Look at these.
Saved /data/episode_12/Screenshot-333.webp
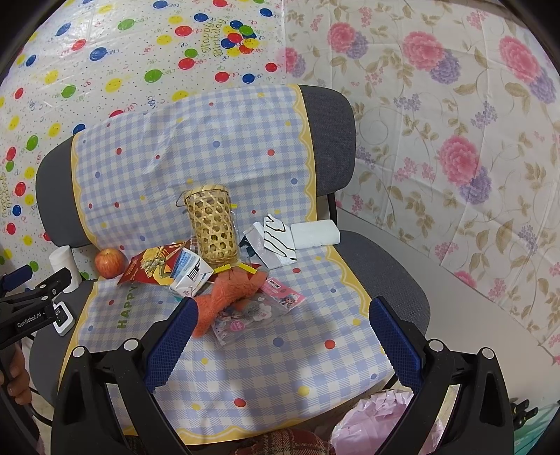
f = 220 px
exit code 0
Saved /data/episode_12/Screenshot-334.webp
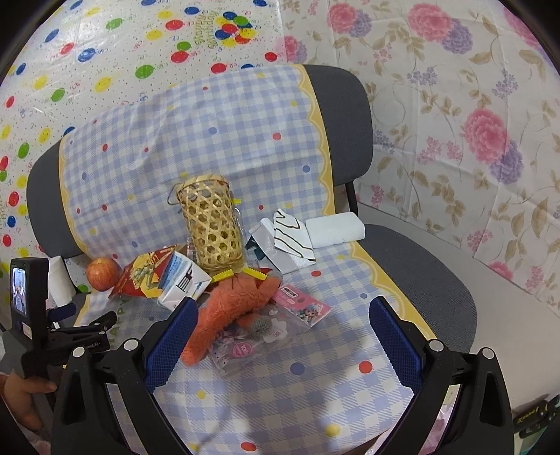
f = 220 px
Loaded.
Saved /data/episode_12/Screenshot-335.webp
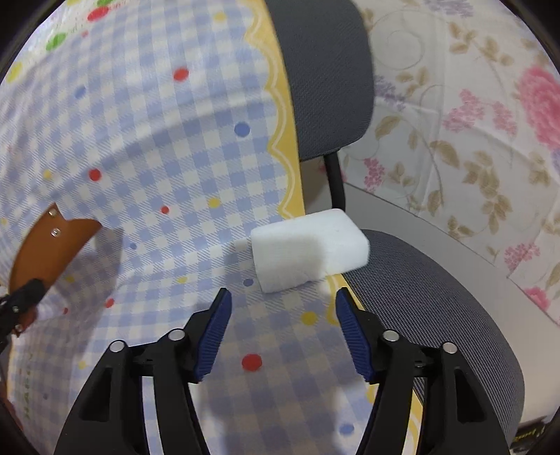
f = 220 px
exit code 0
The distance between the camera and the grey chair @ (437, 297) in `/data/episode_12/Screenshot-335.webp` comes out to 14.9 centimeters.
